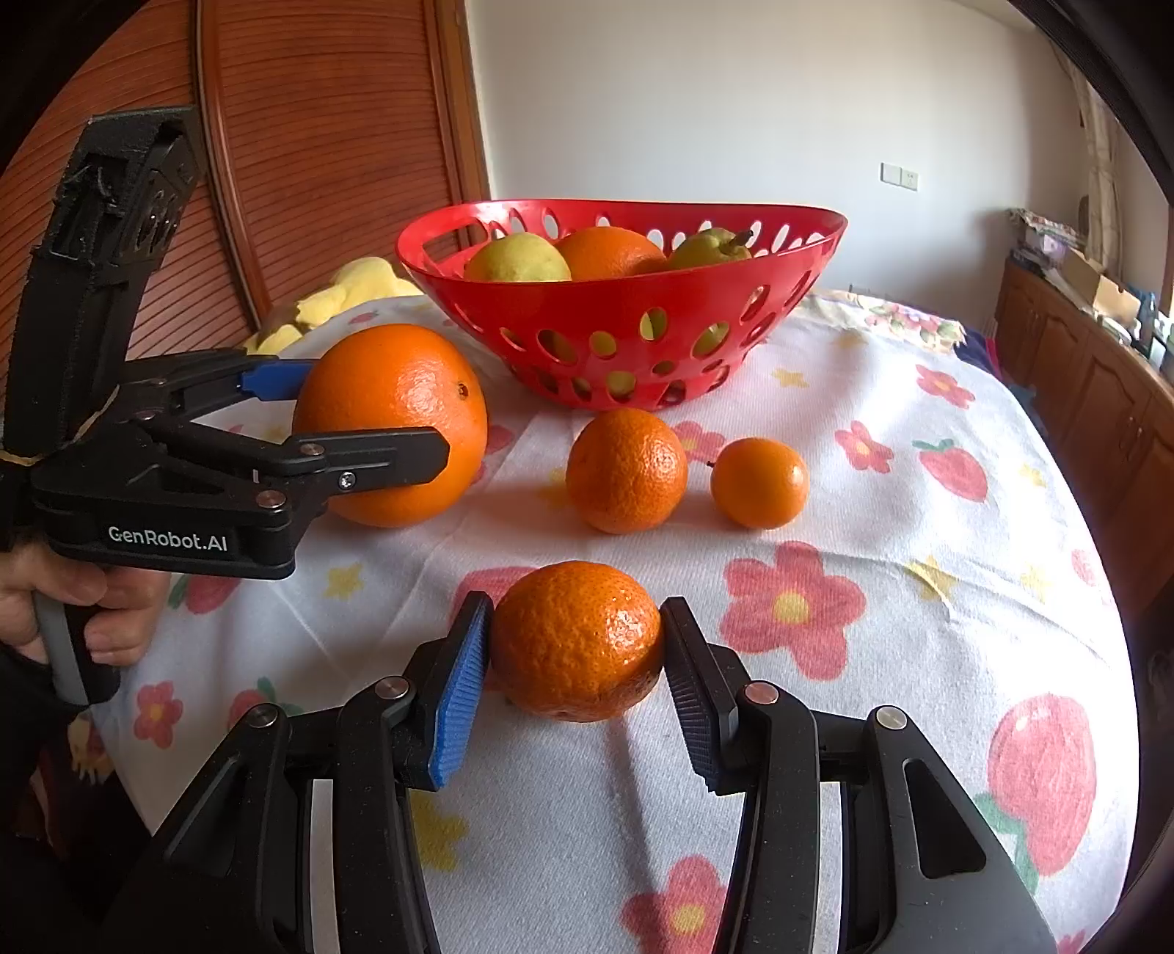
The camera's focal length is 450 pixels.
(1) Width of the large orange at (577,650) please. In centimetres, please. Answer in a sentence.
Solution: The large orange at (577,650) measures 4.1 cm across.
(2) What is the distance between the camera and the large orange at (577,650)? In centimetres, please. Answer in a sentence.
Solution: From where the picture was taken, the large orange at (577,650) is about 9.5 cm away.
